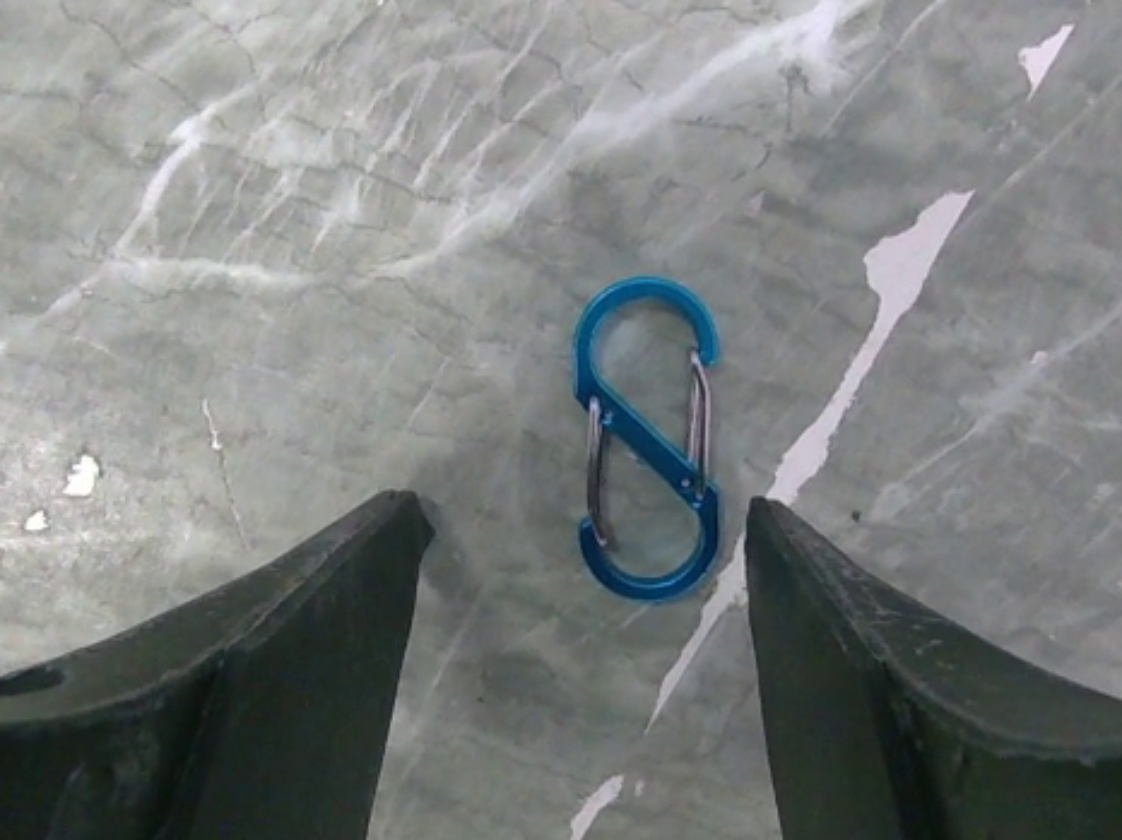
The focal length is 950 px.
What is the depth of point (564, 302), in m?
0.149
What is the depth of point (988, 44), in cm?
14.5
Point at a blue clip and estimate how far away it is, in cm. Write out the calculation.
Pixel: (612, 417)
Edges: (646, 277), (646, 600)
Size in pixels = 600 - 277 = 323 px
Real size ~ 5.2 cm
Depth = focal length * real size / size in pixels = 950 * 5.2 / 323 = 15.3 cm
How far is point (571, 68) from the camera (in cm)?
14.3
